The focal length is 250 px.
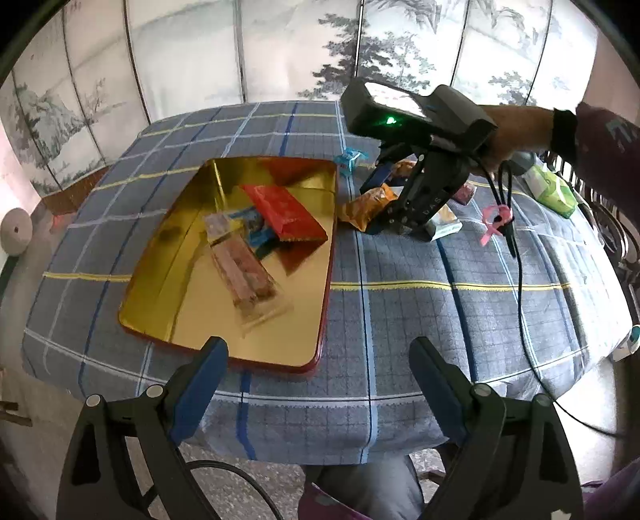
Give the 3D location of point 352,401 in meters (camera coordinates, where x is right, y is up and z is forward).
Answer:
(0.027, -0.106, 0.180)

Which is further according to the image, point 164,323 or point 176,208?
point 176,208

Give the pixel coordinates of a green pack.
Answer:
[554,192]

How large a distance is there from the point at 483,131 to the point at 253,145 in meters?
0.375

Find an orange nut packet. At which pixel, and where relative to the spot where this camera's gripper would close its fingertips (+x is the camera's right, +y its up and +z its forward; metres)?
(362, 206), offset (0.050, 0.109, 0.141)

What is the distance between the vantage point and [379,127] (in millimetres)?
152

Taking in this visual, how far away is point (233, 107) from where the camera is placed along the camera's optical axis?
53.0 centimetres

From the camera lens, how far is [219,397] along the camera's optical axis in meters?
0.176

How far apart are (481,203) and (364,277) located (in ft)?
0.889

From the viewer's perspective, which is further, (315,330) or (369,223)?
(369,223)

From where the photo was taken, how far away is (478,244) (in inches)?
11.08

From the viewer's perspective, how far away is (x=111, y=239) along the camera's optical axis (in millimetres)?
269

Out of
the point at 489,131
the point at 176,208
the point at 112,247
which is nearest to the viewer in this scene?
the point at 489,131

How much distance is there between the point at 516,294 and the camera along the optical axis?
24.0 centimetres

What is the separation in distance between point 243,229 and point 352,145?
10.86 inches

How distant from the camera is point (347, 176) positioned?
340 mm

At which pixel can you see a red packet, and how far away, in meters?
(284, 208), 0.261 meters

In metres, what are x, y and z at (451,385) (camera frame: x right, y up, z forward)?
(0.047, -0.040, 0.072)

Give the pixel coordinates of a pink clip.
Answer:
(496, 220)

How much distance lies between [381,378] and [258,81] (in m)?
1.184

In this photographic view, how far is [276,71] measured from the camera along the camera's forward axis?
0.796 m

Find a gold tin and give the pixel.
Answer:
(326, 280)

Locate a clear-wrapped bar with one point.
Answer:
[246,272]
